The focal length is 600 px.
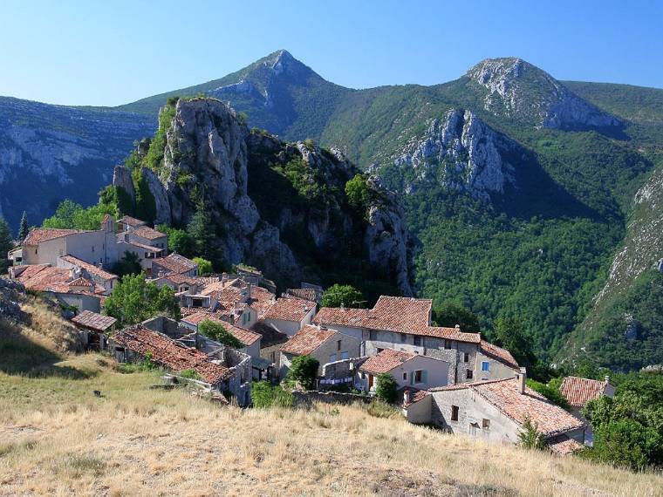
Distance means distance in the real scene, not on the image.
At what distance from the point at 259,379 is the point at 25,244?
80.6 ft

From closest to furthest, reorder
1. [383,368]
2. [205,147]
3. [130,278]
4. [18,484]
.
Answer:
[18,484], [383,368], [130,278], [205,147]

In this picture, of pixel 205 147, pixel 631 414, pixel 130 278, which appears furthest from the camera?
pixel 205 147

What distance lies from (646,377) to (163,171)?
5400 centimetres

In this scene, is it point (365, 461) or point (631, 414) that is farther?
point (631, 414)

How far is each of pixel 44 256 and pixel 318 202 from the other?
41.3 metres

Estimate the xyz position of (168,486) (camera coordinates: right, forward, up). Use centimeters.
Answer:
(-271, 1000, -398)

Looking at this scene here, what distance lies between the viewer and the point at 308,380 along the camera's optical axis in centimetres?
2767

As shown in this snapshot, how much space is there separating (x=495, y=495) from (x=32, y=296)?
2185 centimetres

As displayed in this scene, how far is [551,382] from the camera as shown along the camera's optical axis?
4169 cm

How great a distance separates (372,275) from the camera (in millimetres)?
76812

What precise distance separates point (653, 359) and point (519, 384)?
59.6 meters

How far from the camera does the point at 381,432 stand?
16375 millimetres

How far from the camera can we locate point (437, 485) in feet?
35.2

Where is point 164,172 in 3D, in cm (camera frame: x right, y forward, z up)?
(-1923, 6906, 879)

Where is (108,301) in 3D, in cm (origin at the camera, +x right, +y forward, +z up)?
(-1113, 2997, -264)

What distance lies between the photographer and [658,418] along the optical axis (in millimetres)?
22766

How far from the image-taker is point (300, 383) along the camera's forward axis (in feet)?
90.2

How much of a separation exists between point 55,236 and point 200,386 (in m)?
29.5

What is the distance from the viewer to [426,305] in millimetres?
41094

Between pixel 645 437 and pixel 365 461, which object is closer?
pixel 365 461

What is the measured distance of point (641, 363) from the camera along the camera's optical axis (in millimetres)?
76375

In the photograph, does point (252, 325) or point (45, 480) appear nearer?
point (45, 480)
